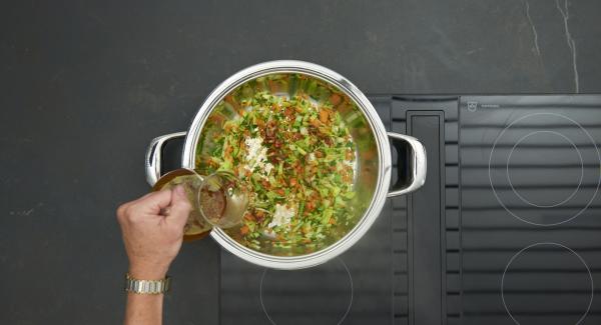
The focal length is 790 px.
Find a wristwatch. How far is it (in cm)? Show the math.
Pixel: (147, 285)
Endpoints: (125, 285), (170, 286)
Size in the image = √((170 - 125)² + (286 - 285)²) = 45 px
Real size ≈ 5.6 cm
Distance = focal length · real size / size in the image = 790 · 5.6 / 45 = 98.3 cm
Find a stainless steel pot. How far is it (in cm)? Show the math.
Pixel: (365, 162)
Endpoints: (152, 140), (425, 176)
Size in the image = √((425 - 152)² + (176 - 140)²) = 275 px
Real size ≈ 40.5 cm
Distance = focal length · real size / size in the image = 790 · 40.5 / 275 = 116.3 cm
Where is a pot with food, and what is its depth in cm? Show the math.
Pixel: (294, 161)
Endpoints: (154, 139), (415, 189)
Size in the image = √((415 - 154)² + (189 - 139)²) = 266 px
Real size ≈ 41.3 cm
Distance = focal length · real size / size in the image = 790 · 41.3 / 266 = 122.7 cm
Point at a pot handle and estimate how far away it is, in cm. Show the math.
Pixel: (413, 164)
Endpoints: (411, 136), (412, 191)
Size in the image = √((412 - 411)² + (191 - 136)²) = 55 px
Real size ≈ 8.2 cm
Distance = focal length · real size / size in the image = 790 · 8.2 / 55 = 117.8 cm
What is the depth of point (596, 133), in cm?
128.0
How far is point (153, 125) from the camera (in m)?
1.352
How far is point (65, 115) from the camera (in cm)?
135.9
